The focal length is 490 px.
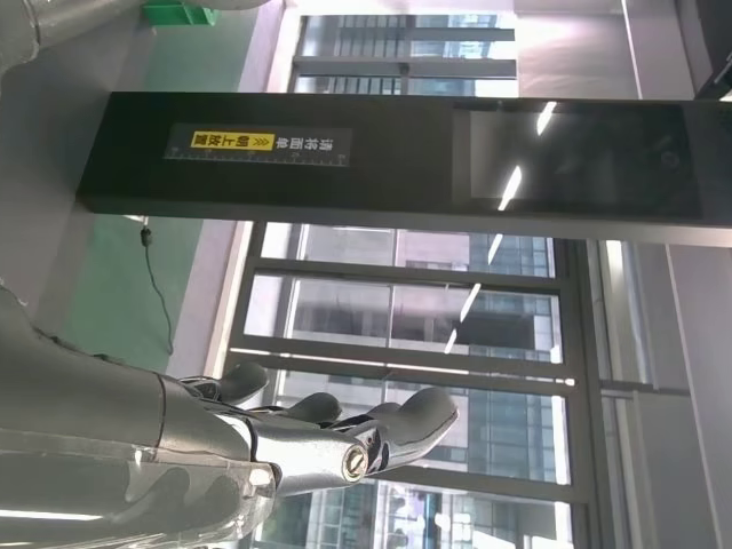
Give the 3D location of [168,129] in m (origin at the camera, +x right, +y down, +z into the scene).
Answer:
(-0.228, -0.167, 0.550)

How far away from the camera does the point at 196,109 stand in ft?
1.840

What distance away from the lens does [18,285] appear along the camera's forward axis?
0.434 meters

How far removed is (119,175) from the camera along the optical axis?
527 millimetres

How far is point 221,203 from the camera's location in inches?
20.21

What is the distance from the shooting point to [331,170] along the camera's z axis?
528mm

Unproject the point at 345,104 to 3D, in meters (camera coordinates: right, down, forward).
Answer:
(-0.024, -0.193, 0.561)

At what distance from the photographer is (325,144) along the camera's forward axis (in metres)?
0.540

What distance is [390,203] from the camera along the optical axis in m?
0.515

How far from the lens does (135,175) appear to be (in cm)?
52.7

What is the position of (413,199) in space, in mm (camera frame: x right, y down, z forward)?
(48, -77, 516)

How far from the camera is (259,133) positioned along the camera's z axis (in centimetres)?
54.7
